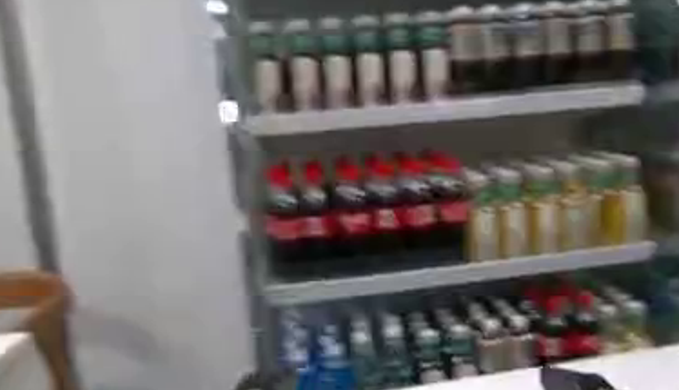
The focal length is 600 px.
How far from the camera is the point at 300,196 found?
128.6 centimetres

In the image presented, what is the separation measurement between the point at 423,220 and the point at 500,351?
0.34 meters

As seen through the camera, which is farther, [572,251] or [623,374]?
[572,251]

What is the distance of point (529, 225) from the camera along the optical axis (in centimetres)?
131.9

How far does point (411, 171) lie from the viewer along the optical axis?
4.341ft

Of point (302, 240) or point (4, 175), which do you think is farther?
point (4, 175)

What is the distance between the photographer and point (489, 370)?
1.31 metres

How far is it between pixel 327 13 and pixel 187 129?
0.54 meters

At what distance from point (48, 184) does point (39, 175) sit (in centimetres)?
3.4

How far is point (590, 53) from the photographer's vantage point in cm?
132.1

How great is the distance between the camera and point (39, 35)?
1751 mm

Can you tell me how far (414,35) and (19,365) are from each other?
0.96 metres

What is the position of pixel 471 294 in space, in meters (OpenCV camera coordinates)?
(0.340, 0.257, 1.509)

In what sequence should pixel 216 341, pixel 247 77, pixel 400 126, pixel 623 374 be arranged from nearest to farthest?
1. pixel 623 374
2. pixel 247 77
3. pixel 400 126
4. pixel 216 341

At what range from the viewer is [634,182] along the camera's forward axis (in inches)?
52.41

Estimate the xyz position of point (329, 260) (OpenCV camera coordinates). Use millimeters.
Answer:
(-19, 144, 1318)

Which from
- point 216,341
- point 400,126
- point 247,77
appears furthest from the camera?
point 216,341

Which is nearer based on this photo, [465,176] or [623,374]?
[623,374]

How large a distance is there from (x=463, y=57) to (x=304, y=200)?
0.46m

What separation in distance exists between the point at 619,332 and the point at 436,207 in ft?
1.72

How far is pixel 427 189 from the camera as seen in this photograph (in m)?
1.30

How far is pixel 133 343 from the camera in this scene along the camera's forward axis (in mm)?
1847

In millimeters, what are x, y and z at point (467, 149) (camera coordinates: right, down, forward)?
(354, -124, 1636)
